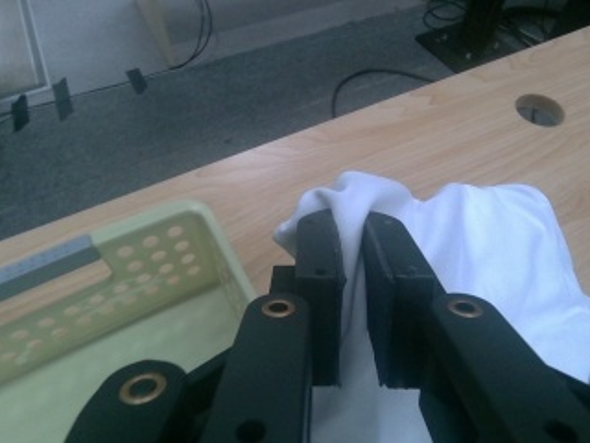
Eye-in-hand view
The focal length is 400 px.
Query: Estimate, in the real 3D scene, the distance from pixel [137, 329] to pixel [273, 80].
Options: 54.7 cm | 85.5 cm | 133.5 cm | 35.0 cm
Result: 133.5 cm
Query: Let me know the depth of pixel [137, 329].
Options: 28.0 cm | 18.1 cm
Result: 28.0 cm
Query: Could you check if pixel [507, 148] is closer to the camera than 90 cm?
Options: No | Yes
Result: Yes
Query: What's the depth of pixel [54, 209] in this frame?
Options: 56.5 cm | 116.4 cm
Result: 116.4 cm
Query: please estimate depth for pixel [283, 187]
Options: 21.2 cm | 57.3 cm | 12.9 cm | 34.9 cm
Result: 34.9 cm
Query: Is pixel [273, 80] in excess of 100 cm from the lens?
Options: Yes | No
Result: Yes
